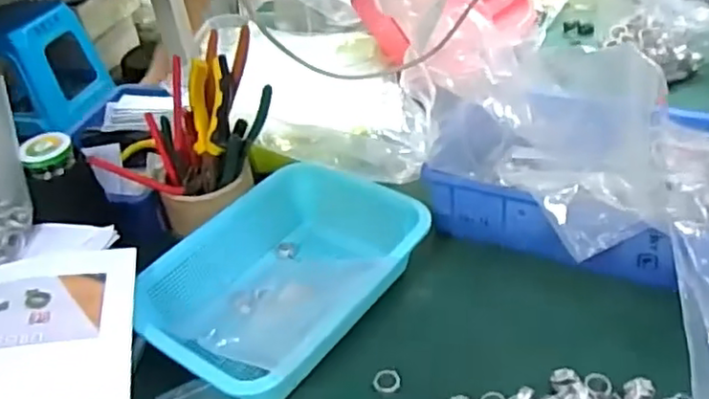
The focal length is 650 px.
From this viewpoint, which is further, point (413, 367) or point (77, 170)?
point (77, 170)

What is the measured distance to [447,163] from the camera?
66.8cm

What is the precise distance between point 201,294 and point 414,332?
21.1 centimetres

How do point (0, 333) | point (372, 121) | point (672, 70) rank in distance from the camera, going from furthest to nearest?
point (672, 70) → point (372, 121) → point (0, 333)

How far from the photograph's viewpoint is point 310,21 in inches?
38.98

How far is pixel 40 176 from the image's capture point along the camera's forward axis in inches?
24.01

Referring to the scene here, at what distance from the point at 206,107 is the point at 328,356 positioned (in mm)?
284

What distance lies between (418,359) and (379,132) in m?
0.278

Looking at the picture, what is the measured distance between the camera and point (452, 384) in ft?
1.821

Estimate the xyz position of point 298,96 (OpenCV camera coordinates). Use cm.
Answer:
(-6.5, -12.0, 74.8)

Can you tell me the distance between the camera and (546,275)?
0.630m

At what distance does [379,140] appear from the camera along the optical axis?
72.3 cm

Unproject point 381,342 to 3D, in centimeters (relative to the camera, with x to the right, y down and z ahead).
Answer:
(2.5, 13.1, 59.8)

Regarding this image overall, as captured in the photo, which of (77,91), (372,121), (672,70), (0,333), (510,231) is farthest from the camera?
(77,91)

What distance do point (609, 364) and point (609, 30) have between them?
0.573m

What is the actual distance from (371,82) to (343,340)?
345 millimetres

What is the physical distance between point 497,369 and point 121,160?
1.533 feet

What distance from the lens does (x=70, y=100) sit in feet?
7.098

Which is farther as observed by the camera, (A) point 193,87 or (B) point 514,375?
(A) point 193,87

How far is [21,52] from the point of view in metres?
1.940

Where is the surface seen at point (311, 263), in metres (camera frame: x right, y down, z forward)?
(-0.046, 0.068, 0.691)

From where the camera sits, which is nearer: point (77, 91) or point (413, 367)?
point (413, 367)

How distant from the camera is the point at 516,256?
665 millimetres
